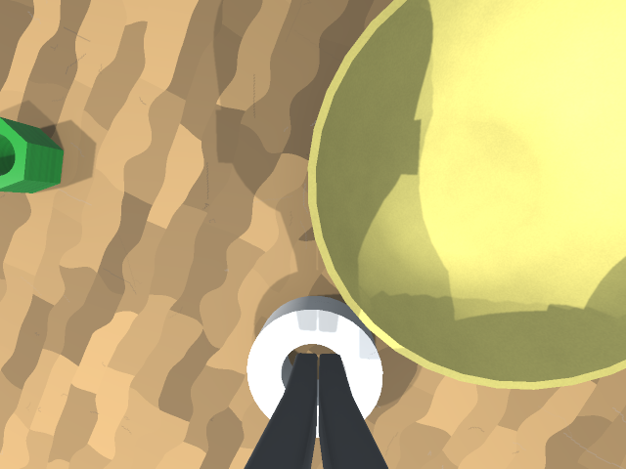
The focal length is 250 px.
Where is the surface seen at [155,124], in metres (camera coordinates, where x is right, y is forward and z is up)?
(-0.085, 0.133, 0.059)

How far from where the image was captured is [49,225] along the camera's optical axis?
14.3cm

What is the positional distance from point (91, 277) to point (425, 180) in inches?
7.63

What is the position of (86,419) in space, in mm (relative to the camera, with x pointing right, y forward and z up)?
(-141, 154, -115)

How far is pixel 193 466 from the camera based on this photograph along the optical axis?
15.1 centimetres

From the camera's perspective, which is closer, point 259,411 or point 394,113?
point 394,113

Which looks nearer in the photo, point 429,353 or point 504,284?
point 429,353

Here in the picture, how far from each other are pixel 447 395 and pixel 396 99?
0.155m

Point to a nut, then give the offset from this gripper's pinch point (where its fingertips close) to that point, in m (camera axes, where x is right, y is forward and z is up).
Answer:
(30, 158), offset (-0.144, 0.026, 0.093)

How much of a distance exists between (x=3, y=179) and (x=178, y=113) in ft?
0.301

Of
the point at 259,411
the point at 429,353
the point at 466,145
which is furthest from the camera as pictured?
the point at 259,411

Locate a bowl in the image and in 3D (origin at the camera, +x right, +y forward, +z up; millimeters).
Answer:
(481,187), at (82, 120, 23)

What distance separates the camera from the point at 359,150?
0.110m

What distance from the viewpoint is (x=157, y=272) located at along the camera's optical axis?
0.141 metres

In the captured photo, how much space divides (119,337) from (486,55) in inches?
9.33

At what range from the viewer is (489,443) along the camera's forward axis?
0.136m

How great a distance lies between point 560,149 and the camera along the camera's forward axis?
11.5 cm

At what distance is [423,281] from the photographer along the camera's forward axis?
0.120 meters

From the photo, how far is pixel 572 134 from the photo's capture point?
0.365 feet
